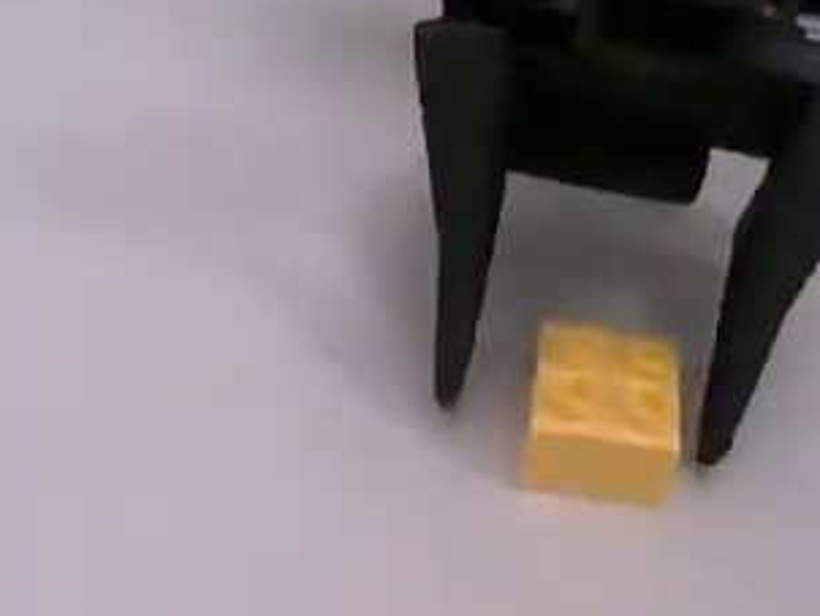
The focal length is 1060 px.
Q: Is the breadth of the yellow-orange block at (601, 424) smaller than 2 inches? Answer yes or no.
A: Yes.
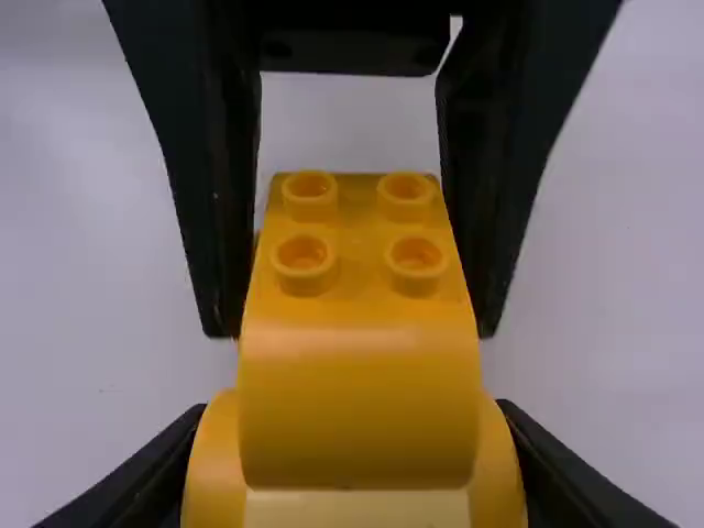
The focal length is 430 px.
Q: Is the breadth of the yellow block at (360, 385) smaller than 3 inches? Answer yes or no.
A: Yes.
